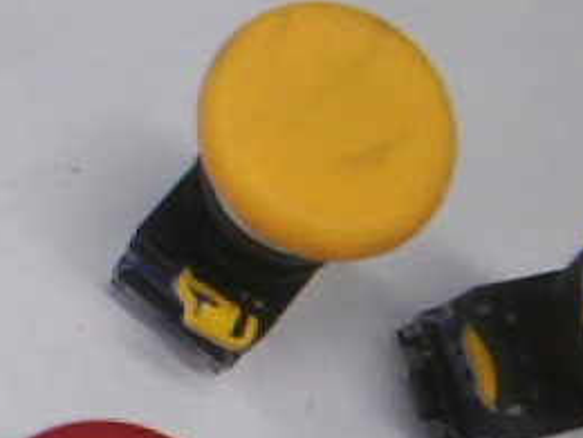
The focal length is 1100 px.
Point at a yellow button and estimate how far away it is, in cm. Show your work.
Location: (326, 113)
Endpoints: (326, 3), (326, 261)
Apparent size = 261 - 3 = 258 px
True size ≈ 3.8 cm
Depth = focal length × true size / apparent size = 1100 × 3.8 / 258 = 16.2 cm
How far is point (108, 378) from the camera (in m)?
0.218
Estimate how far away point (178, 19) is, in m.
0.238
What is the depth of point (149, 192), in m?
0.228
